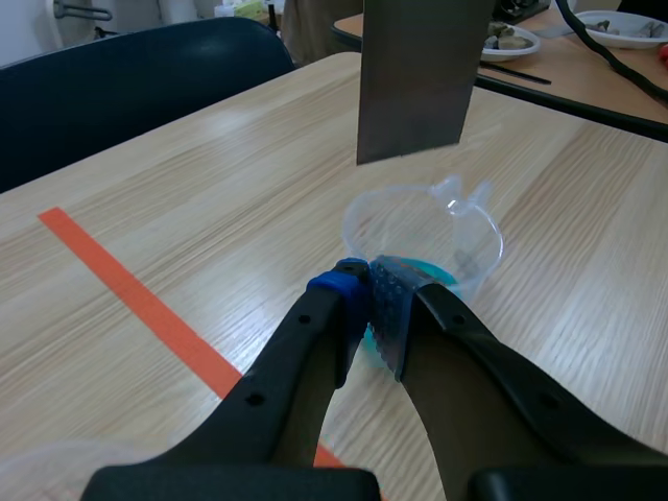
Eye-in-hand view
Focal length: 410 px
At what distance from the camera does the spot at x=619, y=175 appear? The depth of the spot at x=619, y=175 is 43.1 centimeters.
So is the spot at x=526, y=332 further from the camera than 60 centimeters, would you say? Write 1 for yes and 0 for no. 0
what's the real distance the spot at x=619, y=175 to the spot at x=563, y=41 Going straight from the spot at x=619, y=175 to the spot at x=563, y=41 covers 43.5 centimeters.
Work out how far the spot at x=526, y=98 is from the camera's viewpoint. The camera sees the spot at x=526, y=98 at a depth of 58.4 centimeters.
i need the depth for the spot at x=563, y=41 The range from the camera to the spot at x=563, y=41 is 72.6 centimeters.
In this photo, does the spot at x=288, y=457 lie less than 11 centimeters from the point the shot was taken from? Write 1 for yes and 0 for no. 1
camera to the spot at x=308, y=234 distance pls The camera is separated from the spot at x=308, y=234 by 36.7 centimeters.
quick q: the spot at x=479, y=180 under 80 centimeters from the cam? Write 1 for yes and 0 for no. 1
